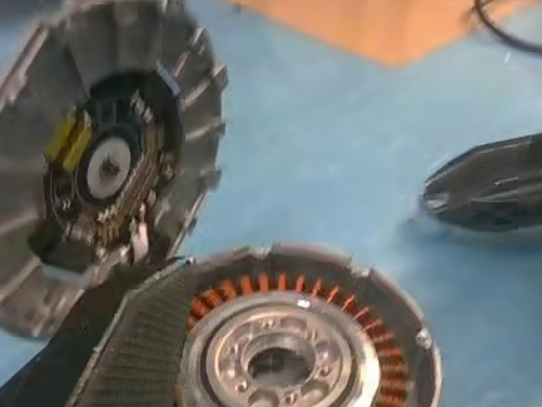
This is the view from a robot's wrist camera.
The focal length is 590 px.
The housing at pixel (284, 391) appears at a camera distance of 162 mm.
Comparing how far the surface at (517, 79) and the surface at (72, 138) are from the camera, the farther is the surface at (517, 79).
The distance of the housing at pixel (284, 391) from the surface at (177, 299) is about 79 mm.
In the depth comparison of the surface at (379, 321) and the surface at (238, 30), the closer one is the surface at (379, 321).
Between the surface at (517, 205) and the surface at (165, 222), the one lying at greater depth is the surface at (517, 205).
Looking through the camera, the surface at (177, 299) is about 95 mm away.
